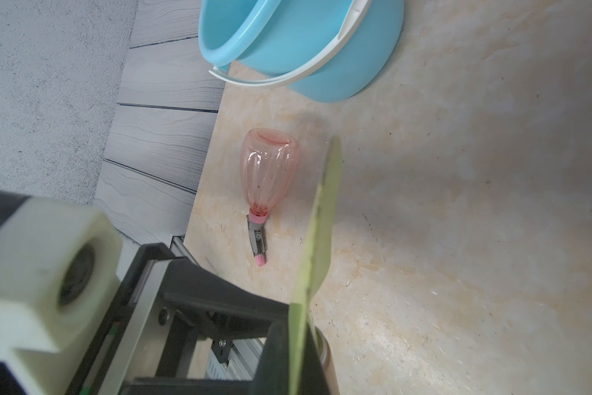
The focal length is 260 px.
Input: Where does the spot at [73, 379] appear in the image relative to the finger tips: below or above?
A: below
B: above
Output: A
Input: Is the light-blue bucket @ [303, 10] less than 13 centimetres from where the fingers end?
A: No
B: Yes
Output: A
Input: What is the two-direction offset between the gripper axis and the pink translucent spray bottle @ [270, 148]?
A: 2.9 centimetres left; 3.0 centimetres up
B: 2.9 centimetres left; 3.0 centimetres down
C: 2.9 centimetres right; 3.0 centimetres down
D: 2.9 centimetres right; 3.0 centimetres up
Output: B
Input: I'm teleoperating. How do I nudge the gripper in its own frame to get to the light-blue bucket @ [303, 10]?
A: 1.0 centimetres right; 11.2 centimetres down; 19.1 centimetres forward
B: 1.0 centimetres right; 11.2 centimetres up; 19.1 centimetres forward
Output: B
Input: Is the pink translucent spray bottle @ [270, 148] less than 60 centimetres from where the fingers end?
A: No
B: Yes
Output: B
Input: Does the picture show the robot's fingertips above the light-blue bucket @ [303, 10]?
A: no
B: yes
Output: A
